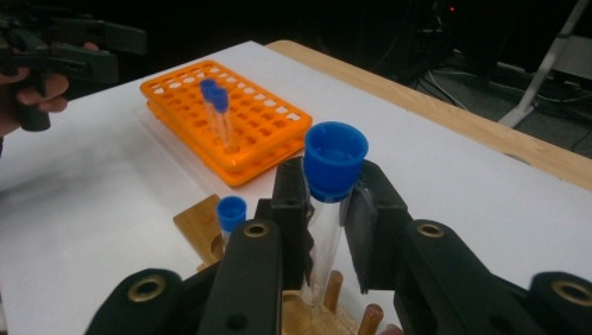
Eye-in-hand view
whether point (401,69) is farther from the viewer than point (84,109)
Write 1 for yes and 0 for no. -> 1
whether point (563,115) is farther from the viewer than point (529,219)
Write 1 for yes and 0 for no. -> 1
whether point (85,78) is farther from the viewer than point (487,219)
Write 1 for yes and 0 for no. -> 0
Give the 3D distance separating point (529,219) and point (335,56). Answer in m. -> 1.573 metres
How far back from the lens is point (335,56)? Answer in m. -> 1.722 metres
Point (563,115) and point (84,109): distance? Answer in m. -> 2.005 metres
From point (401,69), how far is point (85,78)? Answer in m. -> 1.623 metres
